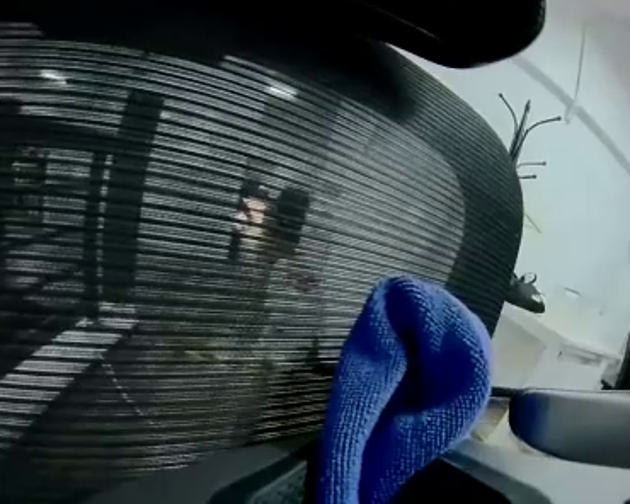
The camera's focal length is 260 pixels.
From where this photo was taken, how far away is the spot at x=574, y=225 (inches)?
48.3 in
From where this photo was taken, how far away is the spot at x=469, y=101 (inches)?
45.4 in
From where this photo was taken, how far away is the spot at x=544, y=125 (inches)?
44.6 in
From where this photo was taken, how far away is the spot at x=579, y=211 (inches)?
47.6 in
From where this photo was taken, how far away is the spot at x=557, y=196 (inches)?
47.4 in
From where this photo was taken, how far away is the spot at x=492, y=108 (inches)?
45.1 in
